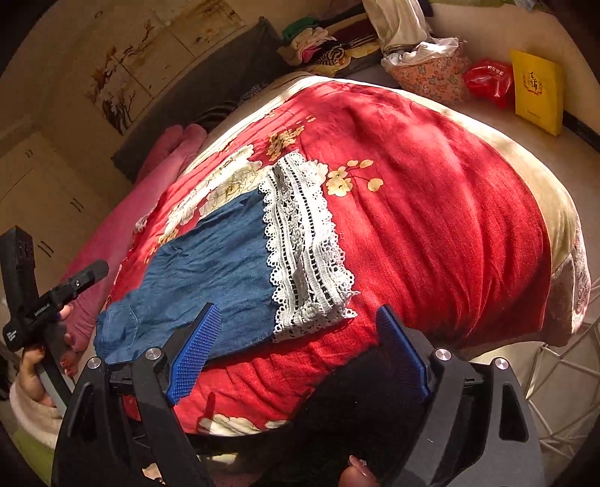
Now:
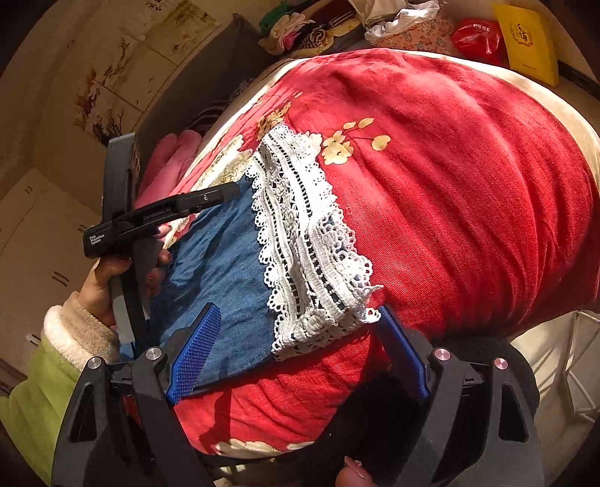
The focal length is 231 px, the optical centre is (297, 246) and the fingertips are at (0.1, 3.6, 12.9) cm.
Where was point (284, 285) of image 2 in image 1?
[287, 285]
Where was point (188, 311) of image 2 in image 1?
[193, 297]
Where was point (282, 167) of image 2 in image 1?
[294, 191]
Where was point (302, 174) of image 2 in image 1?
[309, 200]
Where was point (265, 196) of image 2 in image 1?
[275, 212]
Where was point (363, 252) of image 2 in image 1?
[348, 268]
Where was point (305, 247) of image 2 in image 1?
[309, 259]
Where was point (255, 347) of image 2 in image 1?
[257, 329]
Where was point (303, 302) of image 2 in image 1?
[302, 298]
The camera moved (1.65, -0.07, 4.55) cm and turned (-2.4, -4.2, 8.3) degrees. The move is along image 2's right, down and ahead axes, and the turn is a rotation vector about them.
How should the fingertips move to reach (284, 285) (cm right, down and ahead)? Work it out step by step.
In image 1: (287, 285)
Lens distortion: small
Corrected for the turn = (287, 285) rotated by (2.4, 4.2, -8.3) degrees = (309, 275)
Shift in x = 309 − 284 = 25 px
Pixels from centre = 309 − 297 = 12 px
Depth = (focal length × move right − pixels from centre × move ahead) / shift = (231 × 1.65 − 12 × 4.55) / 25 = (381.15 − 54.6) / 25 = 326.55 / 25 = 13.1 cm
Right of the camera = (x − centre x) × depth / focal length = (284 − 297) × 13.1 / 231 = -0.7 cm
Down from the camera = (y − centre y) × depth / focal length = (285 − 246) × 13.1 / 231 = 2.2 cm
Offset = (right, down, depth) − fingertips = (-0.7, 2.2, 13.1) − (0.1, 3.6, 12.9) = (-0.8, -1.4, 0.2) cm
Between the fingers? maybe
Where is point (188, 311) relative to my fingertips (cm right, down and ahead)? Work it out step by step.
In image 1: (193, 297)
Lens distortion: significant, but it mostly cancels in the depth
Corrected for the turn = (193, 297) rotated by (2.4, 4.2, -8.3) degrees = (221, 298)
Shift in x = 221 − 188 = 33 px
Pixels from centre = 221 − 297 = -76 px
Depth = (focal length × move right − pixels from centre × move ahead) / shift = (231 × 1.65 − (-76) × 4.55) / 33 = (381.15 − (-345.8)) / 33 = 726.95 / 33 = 22.0 cm
Right of the camera ≈ -11.7 cm
Down from the camera ≈ 6.9 cm
Offset = (right, down, depth) − fingertips = (-11.7, 6.9, 22.0) − (0.1, 3.6, 12.9) = (-11.8, 3.3, 9.1) cm
Between the fingers? no
